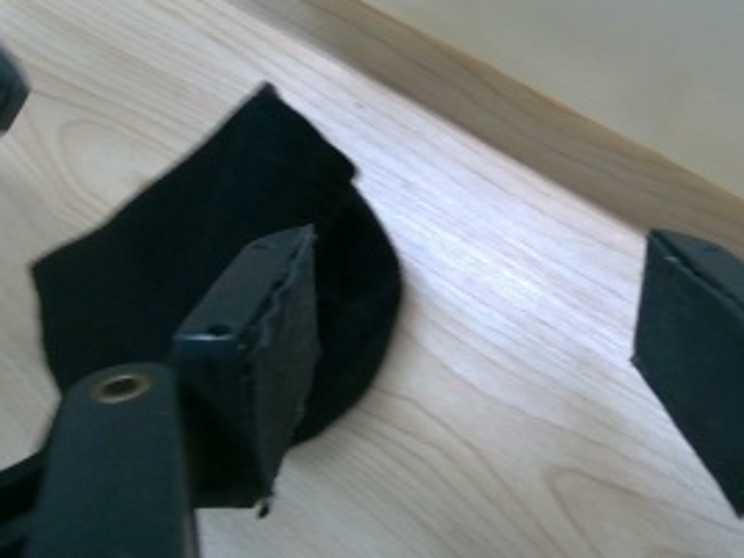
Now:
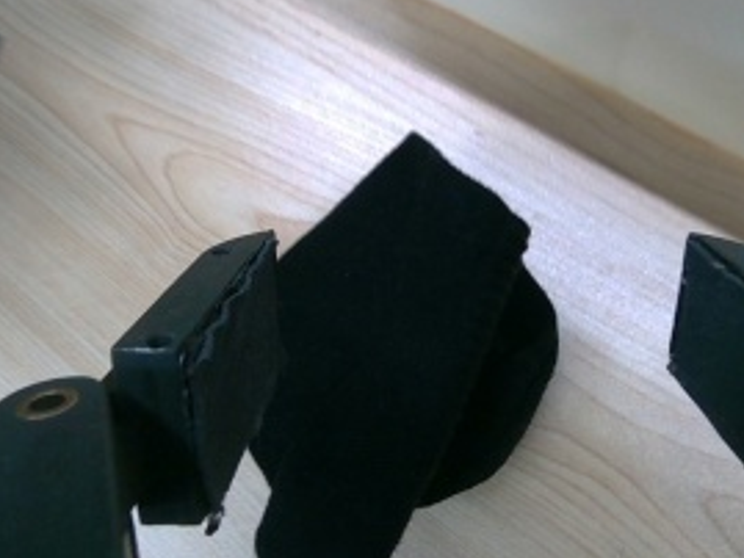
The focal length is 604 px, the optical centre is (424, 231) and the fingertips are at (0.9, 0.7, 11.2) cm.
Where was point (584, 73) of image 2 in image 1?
[462, 48]
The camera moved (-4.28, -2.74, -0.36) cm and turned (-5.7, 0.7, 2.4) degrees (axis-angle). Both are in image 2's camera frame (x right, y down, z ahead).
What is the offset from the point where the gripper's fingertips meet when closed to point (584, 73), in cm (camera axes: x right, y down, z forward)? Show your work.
Same point in image 1: (462, 48)
Lens distortion: small
Corrected for the turn = (462, 48) rotated by (5.7, -0.7, -2.4) degrees = (447, -21)
Disparity in x = 447 - 584 = -137 px
Pixels from centre = 447 - 424 = 23 px
Depth = (focal length * move right - pixels from centre * move ahead) / disparity = (604 * (-4.28) - 23 * (-0.36)) / (-137) = (-2585.12 - (-8.28)) / (-137) = -2576.84 / (-137) = 18.8 cm
Right of the camera = (x - centre x) * depth / focal length = (584 - 424) * 18.8 / 604 = 5.0 cm
Down from the camera = (y - centre y) * depth / focal length = (73 - 231) * 18.8 / 604 = -4.9 cm
Offset = (right, down, depth) - fingertips = (5.0, -4.9, 18.8) - (0.9, 0.7, 11.2) = (4.1, -5.6, 7.6) cm
Between the fingers? no
